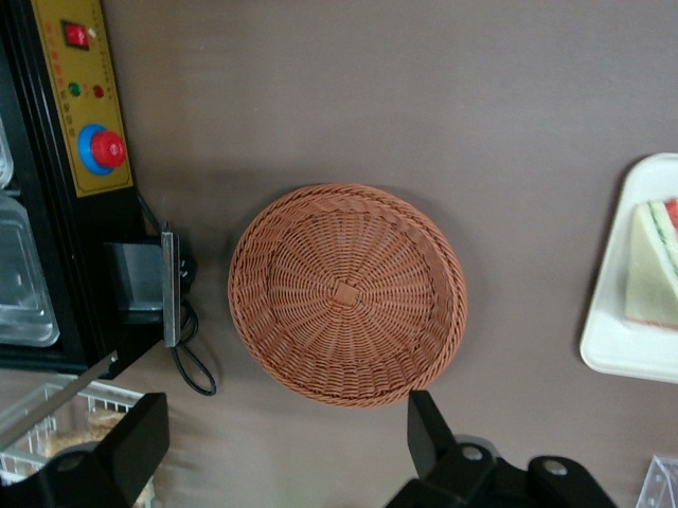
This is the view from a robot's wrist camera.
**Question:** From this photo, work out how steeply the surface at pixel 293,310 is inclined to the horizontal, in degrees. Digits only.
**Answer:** 1

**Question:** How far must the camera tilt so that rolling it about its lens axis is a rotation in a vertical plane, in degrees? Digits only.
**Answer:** 69

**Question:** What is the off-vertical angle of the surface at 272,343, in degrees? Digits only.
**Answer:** 36

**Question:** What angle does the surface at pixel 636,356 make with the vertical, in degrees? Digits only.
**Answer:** 89

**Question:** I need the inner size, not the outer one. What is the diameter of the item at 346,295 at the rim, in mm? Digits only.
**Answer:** 272

